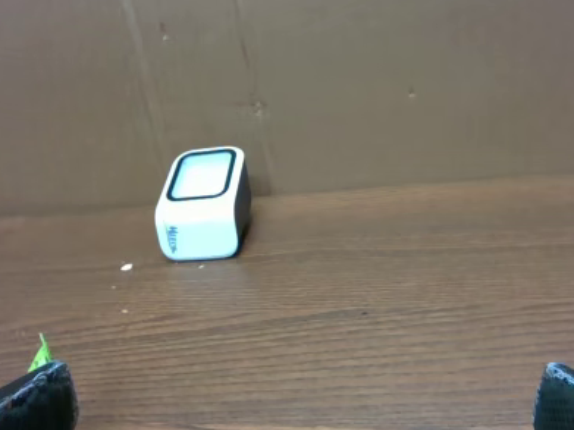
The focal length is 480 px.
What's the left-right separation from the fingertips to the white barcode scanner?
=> Looks like 105 millimeters to the left.
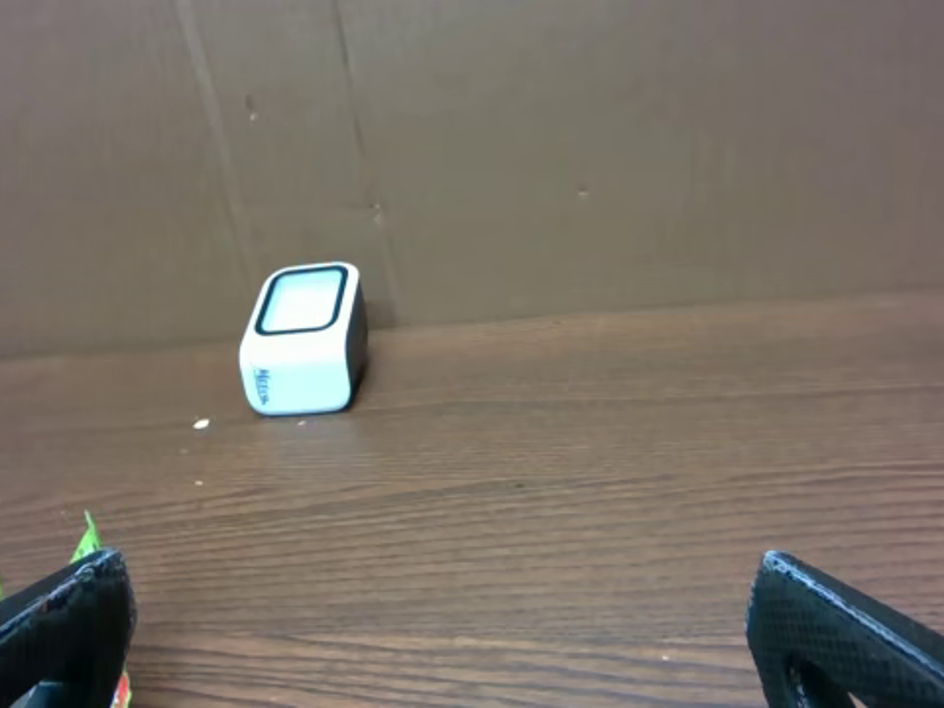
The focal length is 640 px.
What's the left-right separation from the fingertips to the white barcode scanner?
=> Looks like 105 millimeters to the left.
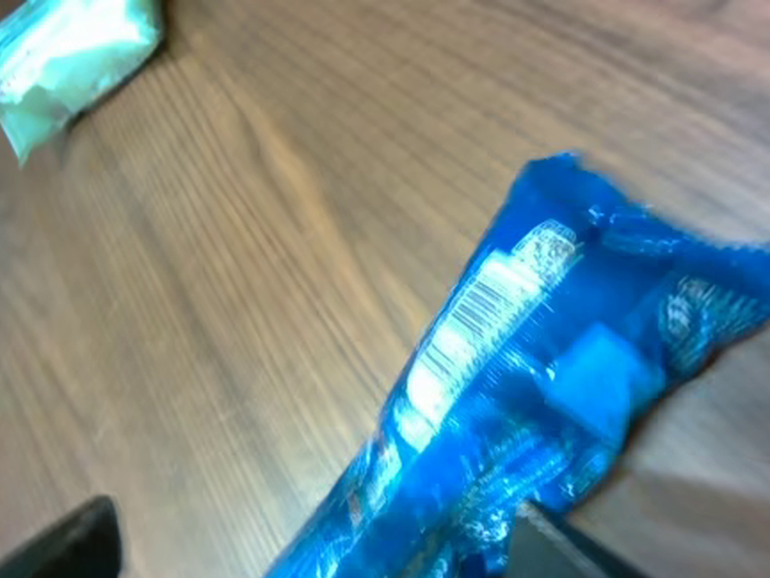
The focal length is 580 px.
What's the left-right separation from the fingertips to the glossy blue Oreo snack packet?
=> Looks like 57 millimeters to the right.
